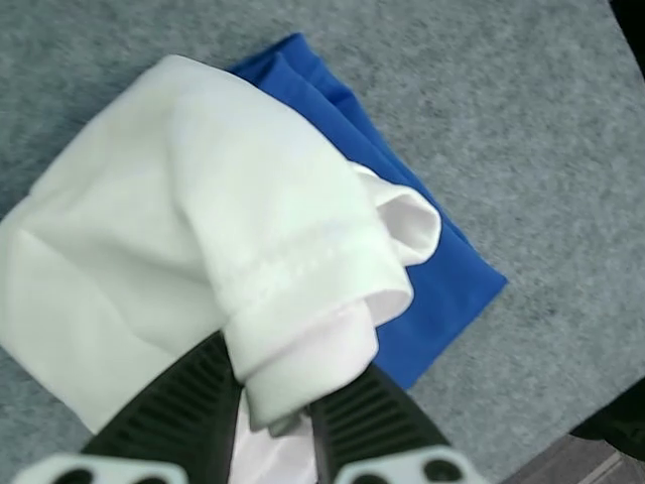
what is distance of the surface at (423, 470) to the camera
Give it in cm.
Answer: 7.4 cm.
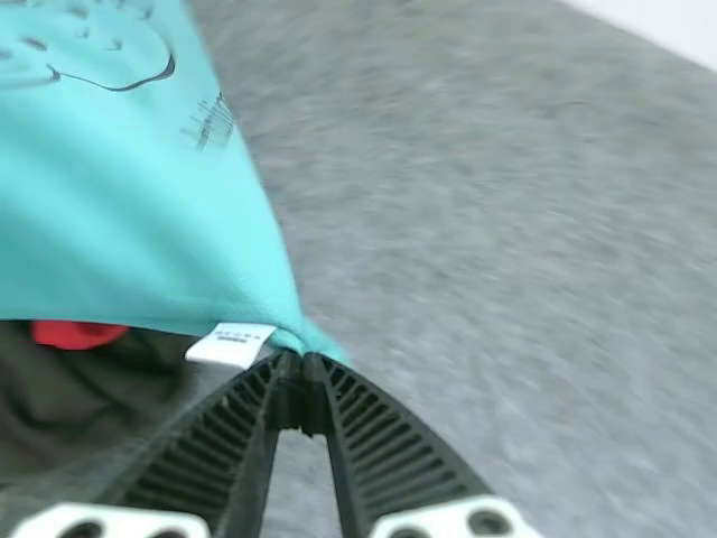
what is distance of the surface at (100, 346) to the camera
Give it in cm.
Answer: 21.9 cm.
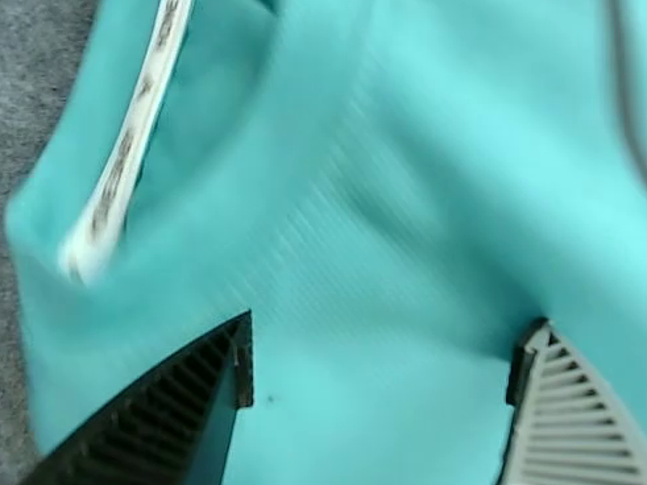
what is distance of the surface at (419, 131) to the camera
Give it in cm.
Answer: 13.3 cm.
